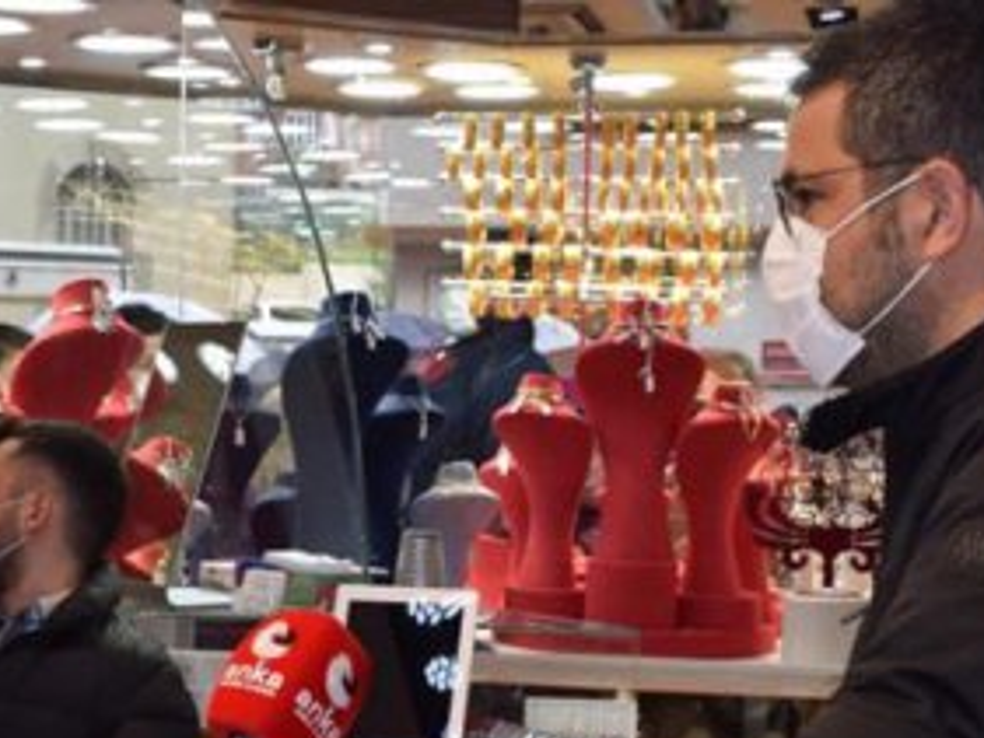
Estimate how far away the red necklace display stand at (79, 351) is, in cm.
464.1
